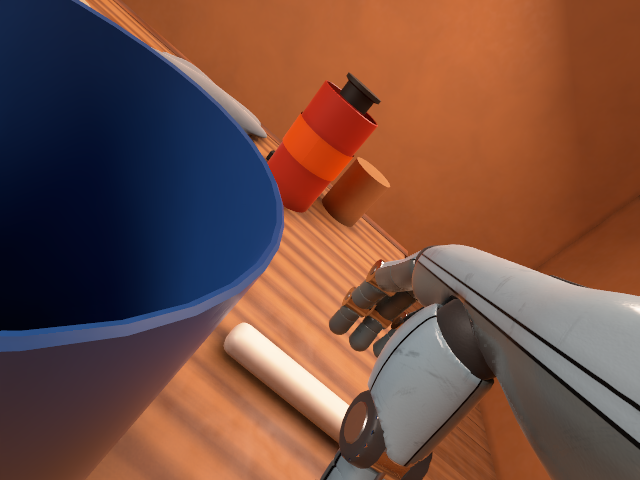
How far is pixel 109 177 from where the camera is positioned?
0.174 meters

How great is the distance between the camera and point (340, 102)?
55.5cm

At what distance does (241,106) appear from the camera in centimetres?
84.7

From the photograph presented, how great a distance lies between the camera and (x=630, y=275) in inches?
74.78

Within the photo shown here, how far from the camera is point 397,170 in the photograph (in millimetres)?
2575

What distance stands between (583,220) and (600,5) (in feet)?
4.368

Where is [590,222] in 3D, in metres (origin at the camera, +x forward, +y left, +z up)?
(2.394, -1.933, 0.125)

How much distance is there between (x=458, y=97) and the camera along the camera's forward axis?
2.300 meters

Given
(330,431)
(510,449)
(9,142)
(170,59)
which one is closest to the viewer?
(9,142)

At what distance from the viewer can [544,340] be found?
6.5 cm

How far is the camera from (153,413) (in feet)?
0.858

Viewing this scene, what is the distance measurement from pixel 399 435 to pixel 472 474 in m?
1.988

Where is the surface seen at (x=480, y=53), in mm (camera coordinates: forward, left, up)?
(2179, -1044, 1213)

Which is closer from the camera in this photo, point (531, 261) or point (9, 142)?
point (9, 142)

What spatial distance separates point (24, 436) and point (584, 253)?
2.919 meters

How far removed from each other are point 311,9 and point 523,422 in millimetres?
2775

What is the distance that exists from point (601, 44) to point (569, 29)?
21.0 centimetres

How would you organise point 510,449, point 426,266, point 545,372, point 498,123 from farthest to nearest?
point 498,123
point 510,449
point 426,266
point 545,372

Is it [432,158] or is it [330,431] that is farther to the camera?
[432,158]

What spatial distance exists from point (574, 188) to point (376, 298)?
277.7 centimetres

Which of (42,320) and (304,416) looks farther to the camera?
(304,416)

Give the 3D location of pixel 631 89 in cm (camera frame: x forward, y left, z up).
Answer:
(206.7, -192.2, 92.9)

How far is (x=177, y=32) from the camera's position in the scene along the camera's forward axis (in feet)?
8.465
